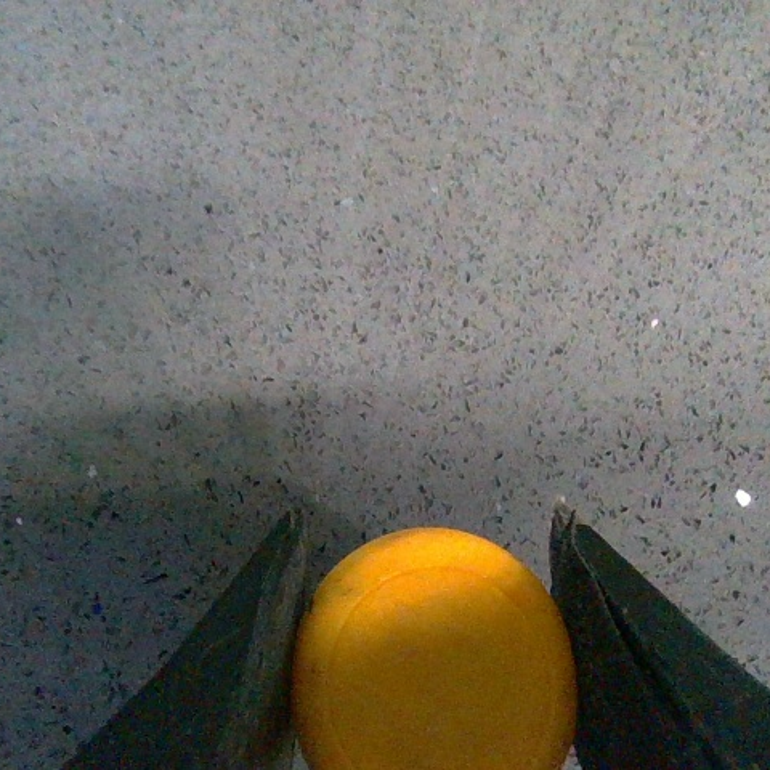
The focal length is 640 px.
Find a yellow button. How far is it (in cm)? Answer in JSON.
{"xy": [435, 658], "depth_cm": 7.8}
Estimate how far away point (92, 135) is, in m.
0.22
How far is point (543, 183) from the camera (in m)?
0.22
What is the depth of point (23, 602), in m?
0.16
